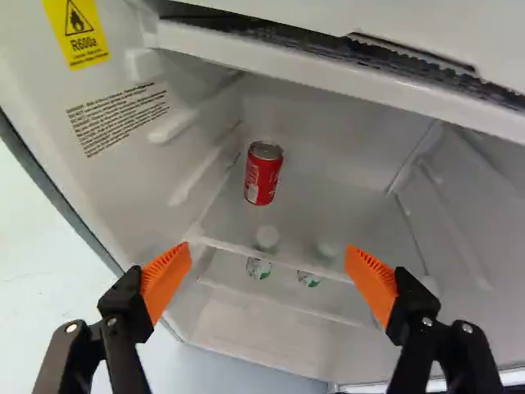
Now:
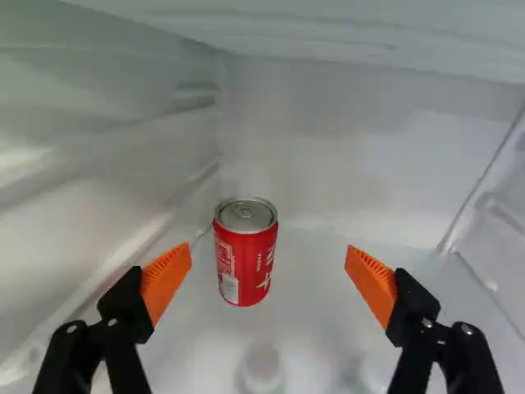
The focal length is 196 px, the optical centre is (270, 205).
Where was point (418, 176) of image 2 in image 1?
[377, 140]
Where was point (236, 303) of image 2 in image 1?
[255, 202]
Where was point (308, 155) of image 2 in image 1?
[306, 117]
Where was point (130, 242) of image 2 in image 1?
[205, 159]
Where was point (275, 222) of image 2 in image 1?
[281, 156]
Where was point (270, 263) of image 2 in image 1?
[276, 180]
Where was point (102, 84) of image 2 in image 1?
[206, 74]
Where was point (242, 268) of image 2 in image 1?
[261, 180]
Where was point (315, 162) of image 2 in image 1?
[310, 123]
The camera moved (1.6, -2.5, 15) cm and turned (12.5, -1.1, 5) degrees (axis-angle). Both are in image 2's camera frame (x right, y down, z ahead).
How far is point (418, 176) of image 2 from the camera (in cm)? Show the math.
Same point in image 1: (377, 140)
Lens distortion: small
With the camera's turn undone = (377, 140) rotated by (-12.5, 1.1, -5) degrees = (372, 176)
Shift in x = 372 - 418 = -46 px
Pixels from centre = 372 - 270 = 102 px
Depth = (focal length · move right - pixels from centre · move ahead) / shift = (196 · 1.6 - 102 · 15) / (-46) = (313.6 - 1530) / (-46) = -1216.4 / (-46) = 26.4 cm
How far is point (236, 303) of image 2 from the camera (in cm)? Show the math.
Same point in image 1: (255, 202)
Lens distortion: small
With the camera's turn undone = (255, 202) rotated by (-12.5, 1.1, -5) degrees = (260, 246)
Shift in y = 246 - 303 = -57 px
Pixels from centre = 246 - 205 = 41 px
Depth = (focal length · move down - pixels from centre · move ahead) / shift = (196 · (-2.5) - 41 · 15) / (-57) = (-490 - 615) / (-57) = -1105 / (-57) = 19.4 cm
